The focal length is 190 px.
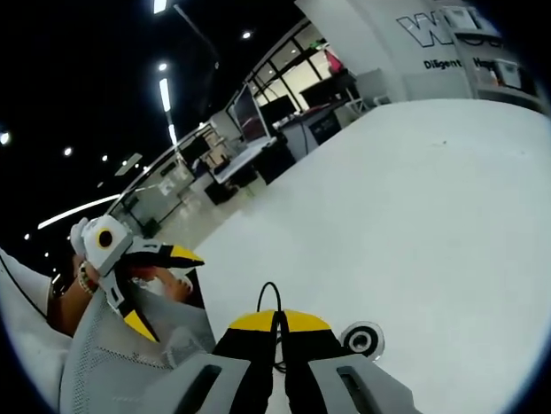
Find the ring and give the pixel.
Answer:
(269, 298)

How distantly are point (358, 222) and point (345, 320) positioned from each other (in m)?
0.154

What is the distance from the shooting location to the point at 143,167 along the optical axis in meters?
4.113

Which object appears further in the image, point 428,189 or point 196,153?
point 196,153

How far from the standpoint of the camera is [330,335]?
0.067 metres

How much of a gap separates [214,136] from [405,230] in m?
5.084

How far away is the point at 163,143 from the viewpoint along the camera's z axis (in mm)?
4180

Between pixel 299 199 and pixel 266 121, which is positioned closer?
pixel 299 199

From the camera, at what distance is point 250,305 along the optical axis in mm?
243

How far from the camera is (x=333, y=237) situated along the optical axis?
0.887ft

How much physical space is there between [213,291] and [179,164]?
504.2 centimetres

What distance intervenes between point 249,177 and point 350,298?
10.655 ft

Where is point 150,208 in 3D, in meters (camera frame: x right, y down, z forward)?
(-3.406, 0.004, 4.279)

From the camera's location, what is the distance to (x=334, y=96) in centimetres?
234.2

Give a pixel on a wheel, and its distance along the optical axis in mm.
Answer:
[362, 339], 116 mm

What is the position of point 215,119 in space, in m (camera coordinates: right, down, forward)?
(-1.635, -2.413, 4.554)

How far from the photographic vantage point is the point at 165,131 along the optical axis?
12.362ft

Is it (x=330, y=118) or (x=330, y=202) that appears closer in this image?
(x=330, y=202)

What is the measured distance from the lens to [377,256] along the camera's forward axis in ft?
0.649
